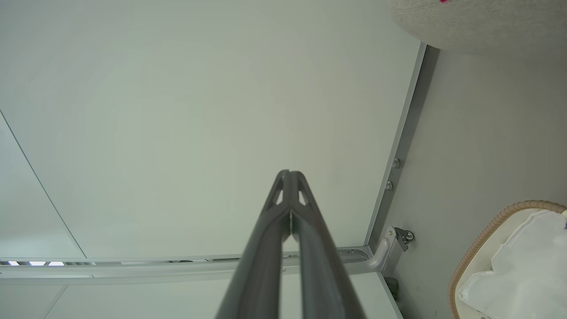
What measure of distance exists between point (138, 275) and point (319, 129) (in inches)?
33.61

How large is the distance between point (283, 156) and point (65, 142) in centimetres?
64.7

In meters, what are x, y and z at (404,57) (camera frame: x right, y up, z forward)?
(0.327, 0.273, 0.578)

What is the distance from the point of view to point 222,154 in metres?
0.68

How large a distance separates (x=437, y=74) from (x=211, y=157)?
0.71 metres

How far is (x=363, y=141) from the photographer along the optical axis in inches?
27.32

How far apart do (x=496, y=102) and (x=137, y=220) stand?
1.09 m

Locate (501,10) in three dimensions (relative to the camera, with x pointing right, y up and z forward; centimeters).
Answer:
(16.9, 11.5, 15.6)

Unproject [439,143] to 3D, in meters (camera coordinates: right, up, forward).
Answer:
(0.443, 0.043, 0.608)

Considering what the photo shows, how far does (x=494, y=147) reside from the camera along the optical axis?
452 mm

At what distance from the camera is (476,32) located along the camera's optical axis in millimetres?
197

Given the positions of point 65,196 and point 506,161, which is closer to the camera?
point 506,161

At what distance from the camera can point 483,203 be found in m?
0.48

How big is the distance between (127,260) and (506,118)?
1282 mm

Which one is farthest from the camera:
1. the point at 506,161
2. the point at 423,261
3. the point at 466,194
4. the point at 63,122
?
the point at 423,261

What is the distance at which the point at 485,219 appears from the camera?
471mm

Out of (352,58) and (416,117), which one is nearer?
(352,58)

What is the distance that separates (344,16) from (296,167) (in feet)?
1.44

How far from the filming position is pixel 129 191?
711 millimetres

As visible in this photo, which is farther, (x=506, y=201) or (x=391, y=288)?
(x=391, y=288)

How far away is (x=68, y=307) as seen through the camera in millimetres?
677

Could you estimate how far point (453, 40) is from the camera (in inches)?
9.47

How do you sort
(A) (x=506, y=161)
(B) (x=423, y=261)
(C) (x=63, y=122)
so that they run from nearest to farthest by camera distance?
(A) (x=506, y=161) → (C) (x=63, y=122) → (B) (x=423, y=261)
